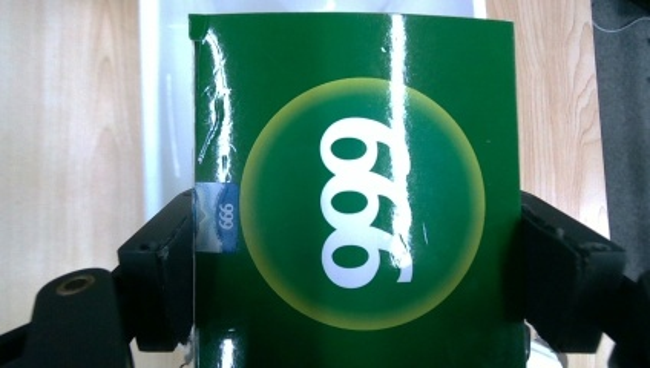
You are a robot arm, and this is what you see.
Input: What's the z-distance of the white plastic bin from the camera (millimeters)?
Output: Somewhere near 281 millimetres.
